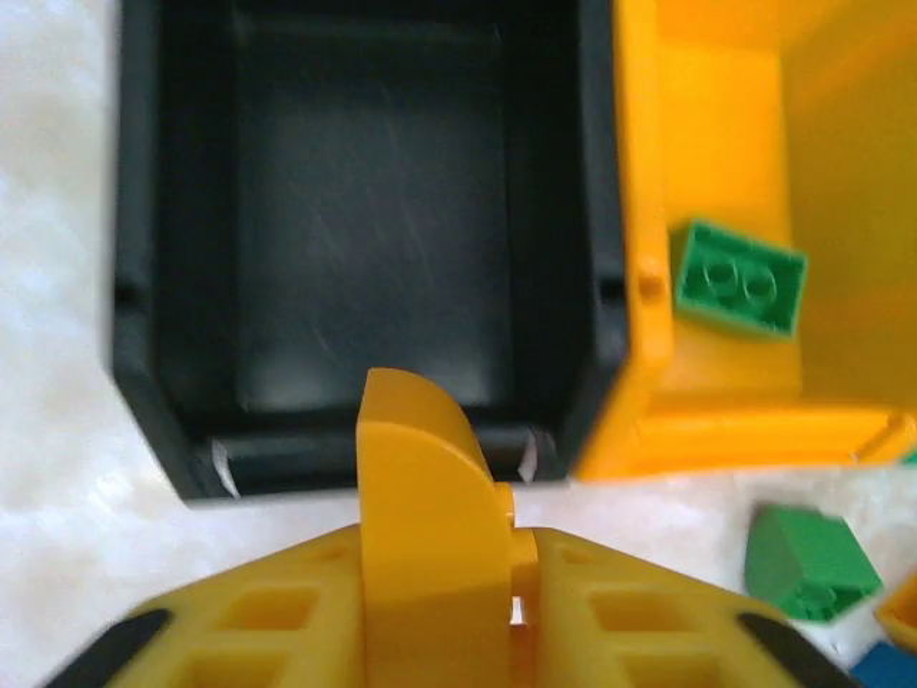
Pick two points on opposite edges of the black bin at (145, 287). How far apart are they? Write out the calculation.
Actual size ≈ 11.8 cm
Opposite edges: (113, 250), (625, 250)
Size in the image = 625 − 113 = 512 px
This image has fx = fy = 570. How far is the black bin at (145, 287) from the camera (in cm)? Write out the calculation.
Depth = focal length × actual size / size in the image = 570 × 11.8 / 512 = 13.1 cm
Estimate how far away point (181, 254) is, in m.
0.14
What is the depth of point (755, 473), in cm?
22.6
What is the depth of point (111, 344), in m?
0.12
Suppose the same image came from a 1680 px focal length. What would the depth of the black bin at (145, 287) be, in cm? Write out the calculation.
Depth = focal length × actual size / size in the image = 1680 × 11.8 / 512 = 38.7 cm
